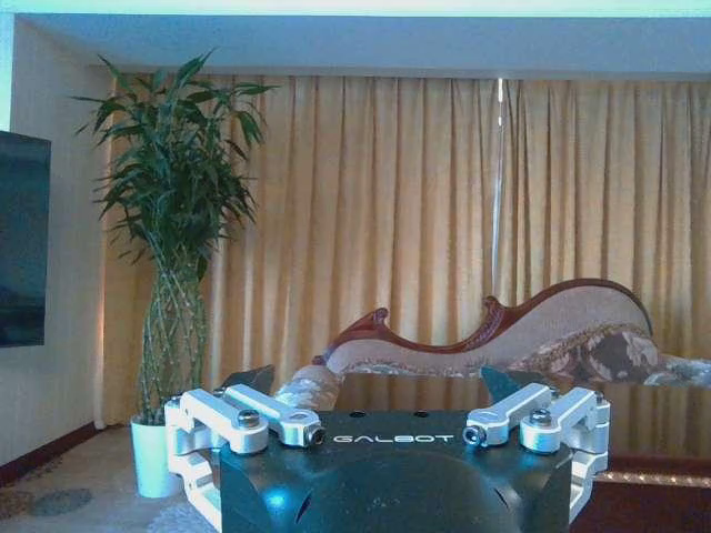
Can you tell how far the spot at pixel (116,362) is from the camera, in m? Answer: ~2.816 m.
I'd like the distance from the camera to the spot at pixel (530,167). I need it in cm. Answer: ~278.5 cm.
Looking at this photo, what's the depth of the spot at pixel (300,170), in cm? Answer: ~281.7 cm.
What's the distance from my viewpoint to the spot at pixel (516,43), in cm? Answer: ~225.7 cm.
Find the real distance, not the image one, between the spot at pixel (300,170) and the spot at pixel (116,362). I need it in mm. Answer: ~1726 mm.
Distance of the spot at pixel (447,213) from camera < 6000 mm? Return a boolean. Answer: True
